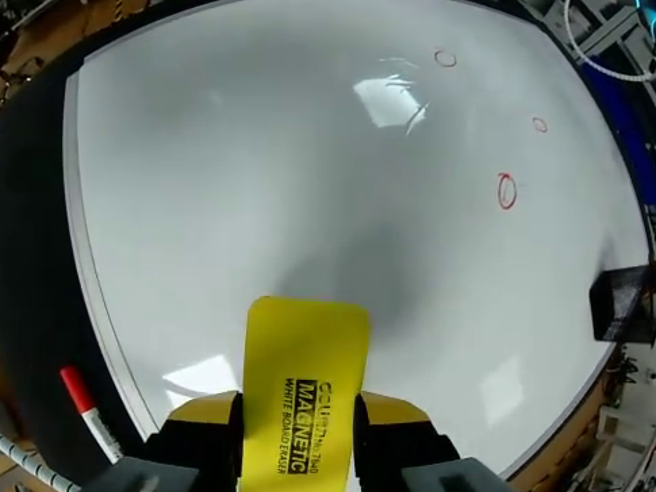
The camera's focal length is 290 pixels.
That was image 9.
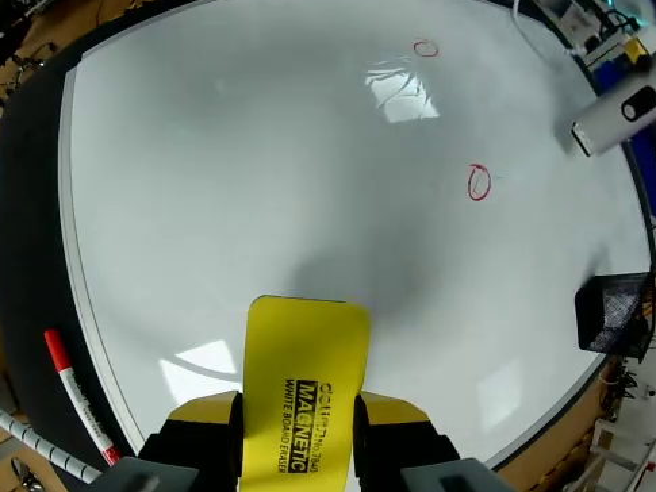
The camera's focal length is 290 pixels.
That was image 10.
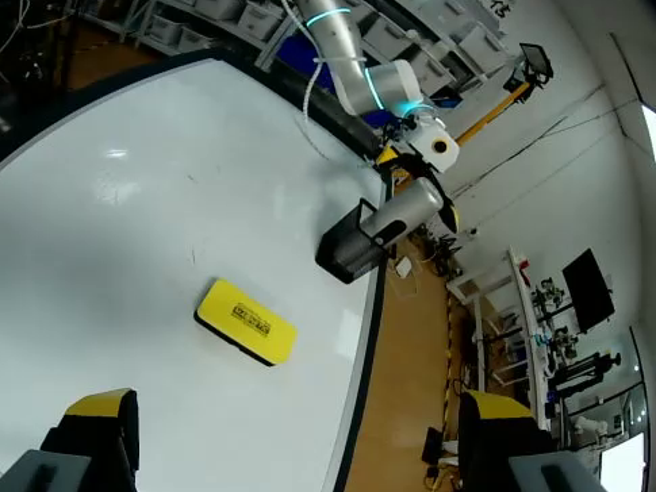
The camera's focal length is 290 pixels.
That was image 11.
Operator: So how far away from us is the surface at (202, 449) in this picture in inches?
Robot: 7.8
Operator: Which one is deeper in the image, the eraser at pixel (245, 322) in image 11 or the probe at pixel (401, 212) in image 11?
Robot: probe
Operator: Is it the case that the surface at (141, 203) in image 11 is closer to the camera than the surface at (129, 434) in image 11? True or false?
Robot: false
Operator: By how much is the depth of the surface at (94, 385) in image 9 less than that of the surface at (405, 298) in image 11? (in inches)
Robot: 73.3
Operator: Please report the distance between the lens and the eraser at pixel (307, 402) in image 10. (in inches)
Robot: 3.6
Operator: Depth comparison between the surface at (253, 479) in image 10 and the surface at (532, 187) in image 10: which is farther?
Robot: surface at (532, 187) in image 10
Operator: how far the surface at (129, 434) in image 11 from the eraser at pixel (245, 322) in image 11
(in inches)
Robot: 8.8
